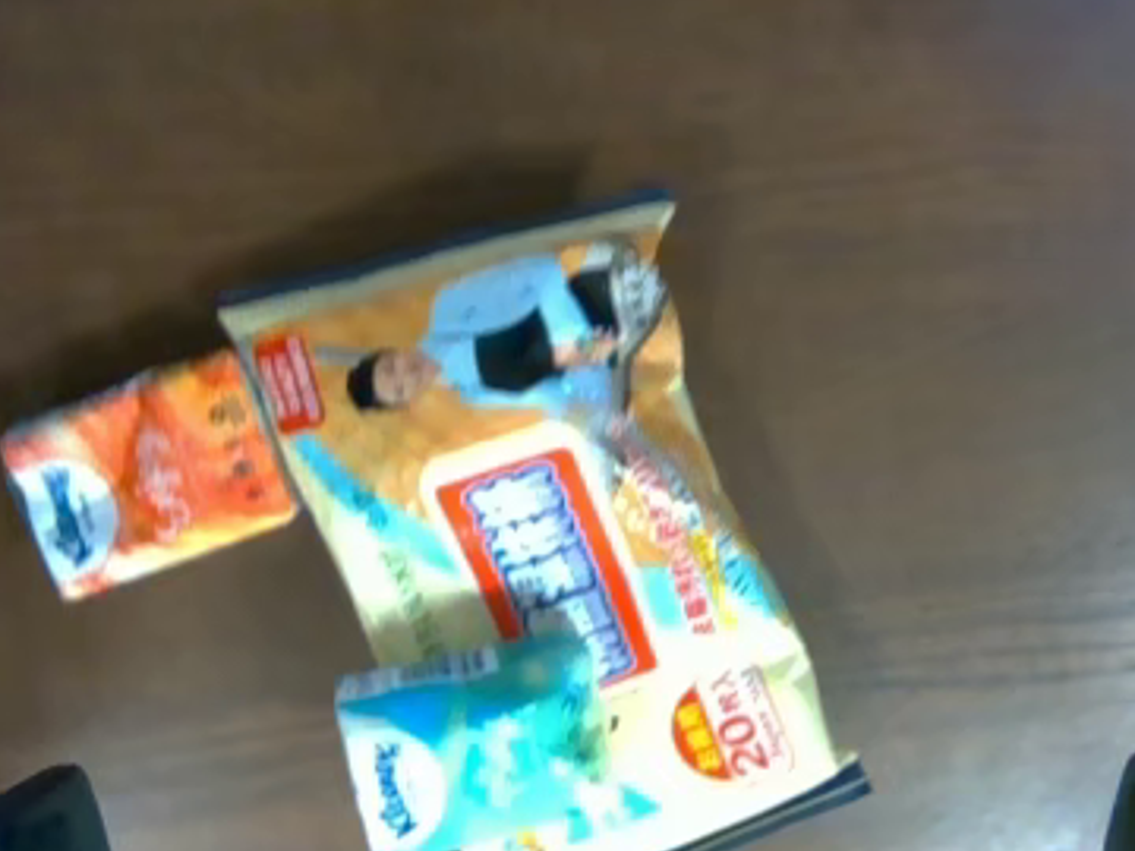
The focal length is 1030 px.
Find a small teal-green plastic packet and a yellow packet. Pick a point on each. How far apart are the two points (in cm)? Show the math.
Small teal-green plastic packet: pixel (474, 726), depth ≈ 28.7 cm
Yellow packet: pixel (468, 370), depth ≈ 28.9 cm
Difference across the image ≈ 10.0 cm
Depth difference = 28.9 - 28.7 = 0.2 cm
Distance = sqrt(difference across the image^2 + depth difference^2) = sqrt(10.0^2 + 0.2^2) = 10.0 cm
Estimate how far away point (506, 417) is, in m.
0.29
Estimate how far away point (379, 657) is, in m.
0.32
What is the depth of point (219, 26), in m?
0.31
